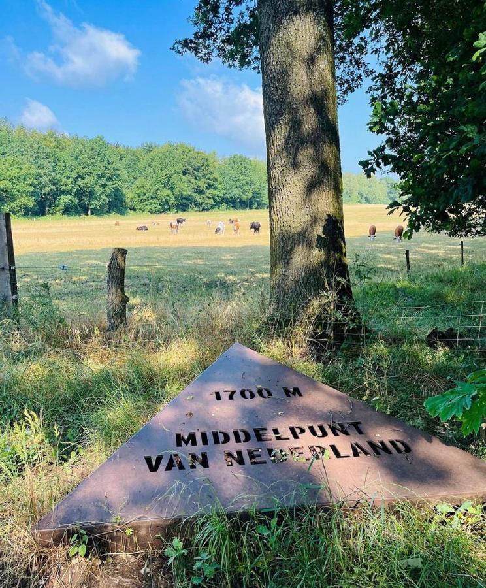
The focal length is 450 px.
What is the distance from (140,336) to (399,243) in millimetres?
28904

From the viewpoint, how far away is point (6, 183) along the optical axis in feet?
222

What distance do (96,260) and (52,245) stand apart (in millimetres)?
10777

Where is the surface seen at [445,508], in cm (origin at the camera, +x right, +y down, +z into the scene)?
(99, 105, 221)

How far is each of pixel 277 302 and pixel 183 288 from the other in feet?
23.8

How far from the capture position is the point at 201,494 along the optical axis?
2240 millimetres

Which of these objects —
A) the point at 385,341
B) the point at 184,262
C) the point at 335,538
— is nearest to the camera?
the point at 335,538

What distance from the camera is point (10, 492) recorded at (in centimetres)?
246

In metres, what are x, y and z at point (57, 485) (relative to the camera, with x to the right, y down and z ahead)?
(-1.04, 1.08, 2.55)

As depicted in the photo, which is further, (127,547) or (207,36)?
(207,36)

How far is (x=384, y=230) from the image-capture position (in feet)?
149

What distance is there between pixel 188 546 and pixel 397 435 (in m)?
1.37

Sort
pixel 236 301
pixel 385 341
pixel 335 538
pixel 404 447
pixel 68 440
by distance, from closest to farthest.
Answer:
pixel 335 538 < pixel 404 447 < pixel 68 440 < pixel 385 341 < pixel 236 301

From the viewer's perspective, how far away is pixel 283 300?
4984mm

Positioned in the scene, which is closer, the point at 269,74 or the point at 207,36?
the point at 269,74

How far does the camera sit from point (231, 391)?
3.15 metres

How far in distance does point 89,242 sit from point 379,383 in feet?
106

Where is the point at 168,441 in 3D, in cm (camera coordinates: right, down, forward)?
(-43, 86, 263)

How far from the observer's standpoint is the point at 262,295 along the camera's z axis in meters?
5.41

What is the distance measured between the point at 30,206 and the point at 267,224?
4003 cm

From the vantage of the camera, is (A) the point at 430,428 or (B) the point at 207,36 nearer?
(A) the point at 430,428

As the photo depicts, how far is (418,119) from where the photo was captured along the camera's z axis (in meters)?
4.47

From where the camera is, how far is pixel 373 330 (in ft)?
16.4
